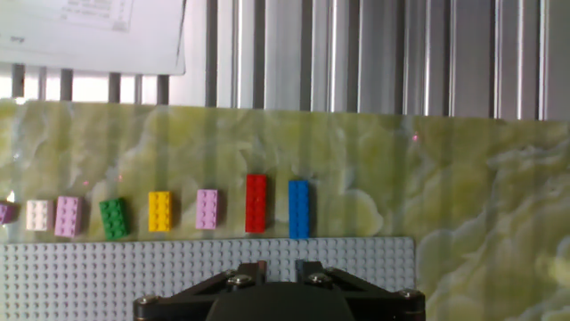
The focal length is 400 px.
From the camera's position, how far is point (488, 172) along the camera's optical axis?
13.50 inches

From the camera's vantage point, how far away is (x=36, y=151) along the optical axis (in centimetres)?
33.3

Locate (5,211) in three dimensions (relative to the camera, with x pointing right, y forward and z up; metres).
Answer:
(-0.227, 0.324, -0.044)

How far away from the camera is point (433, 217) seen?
34.2cm

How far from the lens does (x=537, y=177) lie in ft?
1.128

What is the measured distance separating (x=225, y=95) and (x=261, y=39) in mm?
56

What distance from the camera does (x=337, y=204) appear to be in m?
0.340

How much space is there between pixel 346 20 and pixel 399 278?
0.222 m

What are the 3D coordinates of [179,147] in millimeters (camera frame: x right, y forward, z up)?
(-90, 336, 8)

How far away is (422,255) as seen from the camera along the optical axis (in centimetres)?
34.2

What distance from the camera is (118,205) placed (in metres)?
0.326

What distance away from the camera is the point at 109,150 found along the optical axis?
33.5cm

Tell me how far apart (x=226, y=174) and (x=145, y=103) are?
8.9 cm

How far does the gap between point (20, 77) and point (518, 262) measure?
1.464 feet

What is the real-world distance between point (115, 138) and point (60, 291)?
0.439 ft

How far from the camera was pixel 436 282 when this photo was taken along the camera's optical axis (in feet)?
1.121

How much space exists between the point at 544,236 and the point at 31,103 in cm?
44.4

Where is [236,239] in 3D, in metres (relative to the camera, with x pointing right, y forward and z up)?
(-0.043, 0.337, -0.069)
